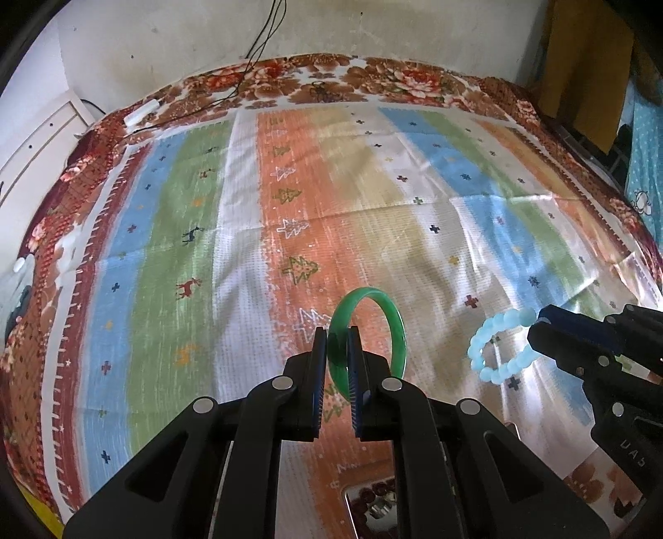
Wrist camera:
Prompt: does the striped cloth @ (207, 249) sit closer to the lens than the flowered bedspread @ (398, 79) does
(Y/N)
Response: Y

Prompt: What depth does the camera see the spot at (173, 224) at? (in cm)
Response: 32.3 cm

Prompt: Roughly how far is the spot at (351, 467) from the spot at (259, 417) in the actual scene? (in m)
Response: 0.180 m

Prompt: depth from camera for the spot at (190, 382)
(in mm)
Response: 208 mm

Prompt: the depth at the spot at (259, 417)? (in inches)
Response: 2.4 in

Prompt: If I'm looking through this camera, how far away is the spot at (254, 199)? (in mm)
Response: 358 mm

